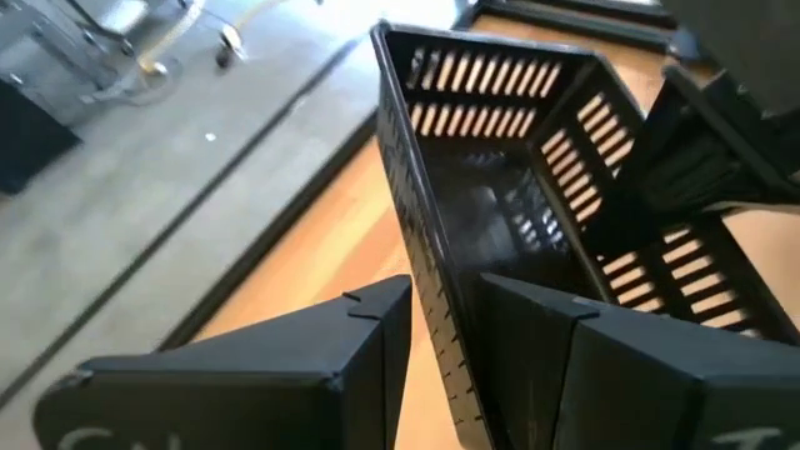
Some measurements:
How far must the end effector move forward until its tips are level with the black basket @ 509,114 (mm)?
156 mm.
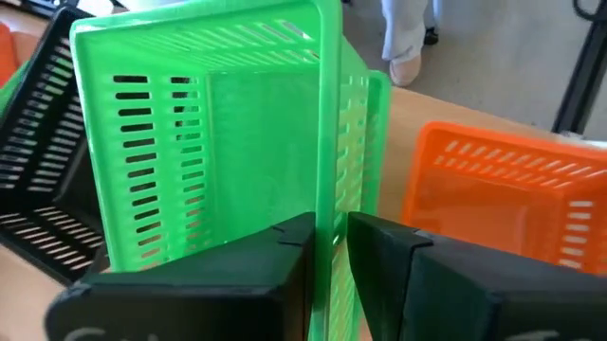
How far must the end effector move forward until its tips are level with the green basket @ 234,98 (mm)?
98 mm.
